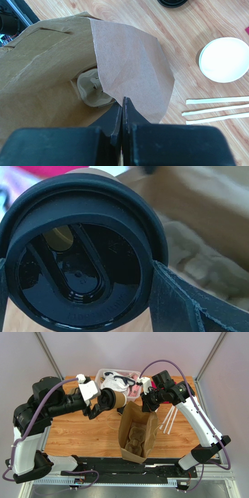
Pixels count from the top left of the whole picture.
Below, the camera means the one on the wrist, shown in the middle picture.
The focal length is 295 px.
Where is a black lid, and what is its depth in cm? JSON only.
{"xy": [81, 253], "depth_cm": 13.9}
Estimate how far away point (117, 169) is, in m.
0.61
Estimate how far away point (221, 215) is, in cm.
41.2
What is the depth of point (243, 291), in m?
0.53
